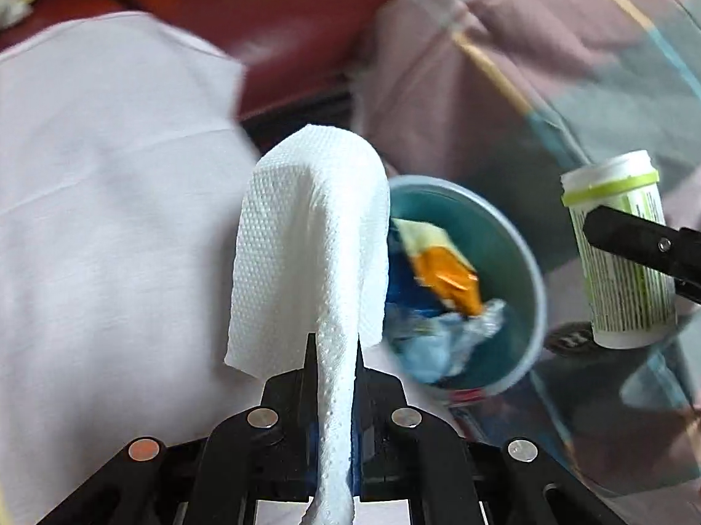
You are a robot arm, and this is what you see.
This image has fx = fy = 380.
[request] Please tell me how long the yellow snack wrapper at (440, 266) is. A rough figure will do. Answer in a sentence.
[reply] The length of the yellow snack wrapper at (440, 266) is about 0.14 metres.
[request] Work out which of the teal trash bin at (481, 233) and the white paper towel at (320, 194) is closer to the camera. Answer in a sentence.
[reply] Between the teal trash bin at (481, 233) and the white paper towel at (320, 194), the one closer to the camera is the white paper towel.
